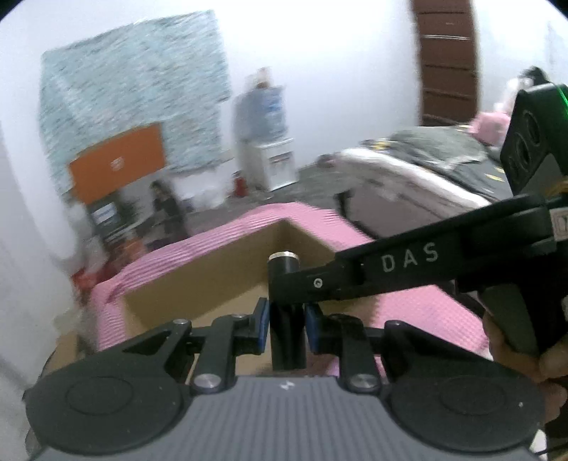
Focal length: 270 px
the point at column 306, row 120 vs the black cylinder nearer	the black cylinder
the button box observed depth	button box not found
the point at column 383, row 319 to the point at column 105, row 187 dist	117 centimetres
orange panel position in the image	column 119, row 163
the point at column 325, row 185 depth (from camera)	196 centimetres
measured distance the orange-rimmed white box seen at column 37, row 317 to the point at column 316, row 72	not in frame
